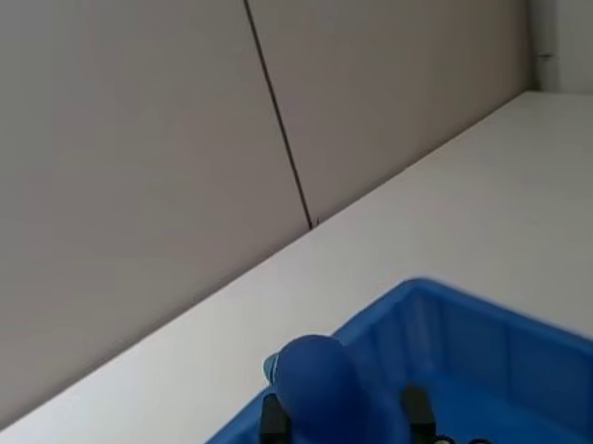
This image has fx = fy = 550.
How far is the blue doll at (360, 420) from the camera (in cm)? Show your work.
True size ≈ 3.3 cm
Endpoints: (292, 441), (400, 408)
Apparent size = sqrt((400 - 292)^2 + (441 - 408)^2) = 113 px
Distance = focal length * true size / apparent size = 550 * 3.3 / 113 = 16.1 cm
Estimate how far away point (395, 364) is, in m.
0.335
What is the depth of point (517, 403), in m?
0.314
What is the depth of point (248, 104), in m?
0.497
